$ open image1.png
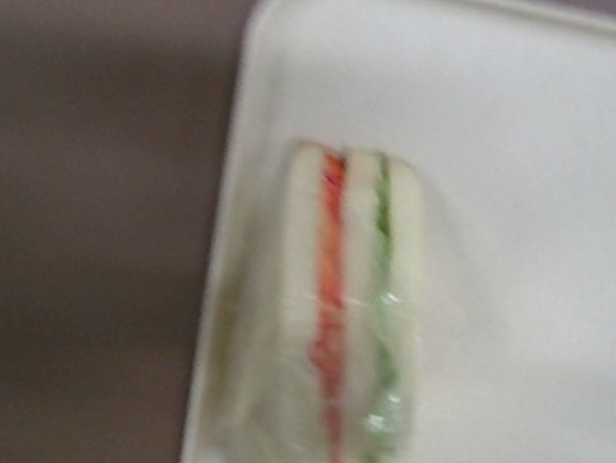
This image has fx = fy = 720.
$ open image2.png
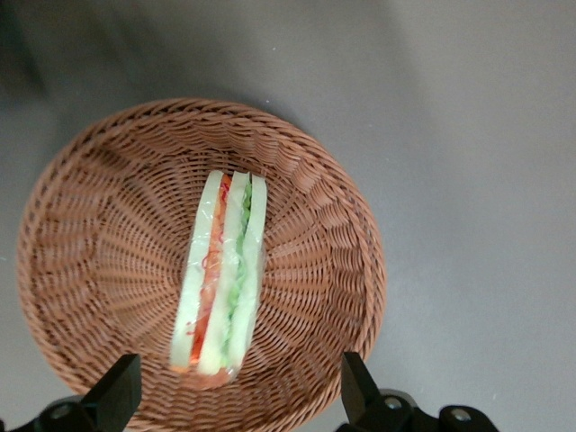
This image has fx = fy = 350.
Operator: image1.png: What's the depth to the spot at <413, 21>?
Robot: 259 mm
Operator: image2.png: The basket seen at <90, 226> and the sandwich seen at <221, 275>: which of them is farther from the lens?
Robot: The basket
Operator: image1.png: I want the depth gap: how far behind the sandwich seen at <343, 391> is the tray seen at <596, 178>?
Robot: 36 mm
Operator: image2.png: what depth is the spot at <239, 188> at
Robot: 256 mm
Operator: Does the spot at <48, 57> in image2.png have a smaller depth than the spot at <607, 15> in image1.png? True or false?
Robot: False
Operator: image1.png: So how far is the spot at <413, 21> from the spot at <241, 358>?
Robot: 139 mm
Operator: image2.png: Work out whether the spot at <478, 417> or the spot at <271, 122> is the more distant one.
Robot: The spot at <271, 122>
